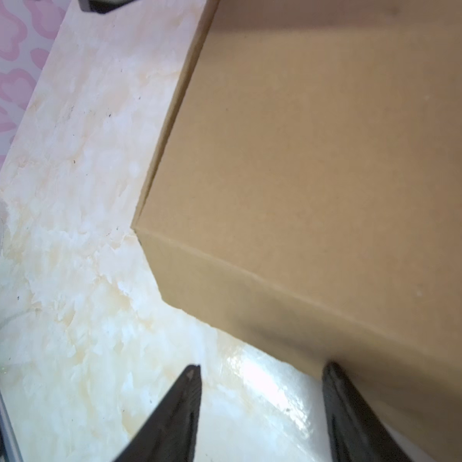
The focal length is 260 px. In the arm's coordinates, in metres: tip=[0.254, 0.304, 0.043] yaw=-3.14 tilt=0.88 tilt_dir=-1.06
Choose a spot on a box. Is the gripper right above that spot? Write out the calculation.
Box: pixel (377, 217)
Spot straight below the gripper: (287, 366)
Error right in the picture ≈ 0.047 m
Error up in the picture ≈ 0.048 m
Picture right, in the arm's axes = (cos(yaw), sin(yaw)) = (cos(-3.14), sin(-3.14)) = (-1.000, -0.002)
Picture up, in the arm's axes = (-sin(yaw), cos(yaw)) = (0.002, -1.000)
Move = error right × picture right + error up × picture up = 0.047 × (-1.000, -0.002) + 0.048 × (0.002, -1.000) = (-0.047, -0.048) m
New position = tip + move = (0.254, 0.304) + (-0.047, -0.048) = (0.207, 0.256) m
Length of the move = √((-0.047)² + (-0.048)²) = 0.067 m
Lined up (within 0.02 m)? 0.067 ≥ 0.02, so no
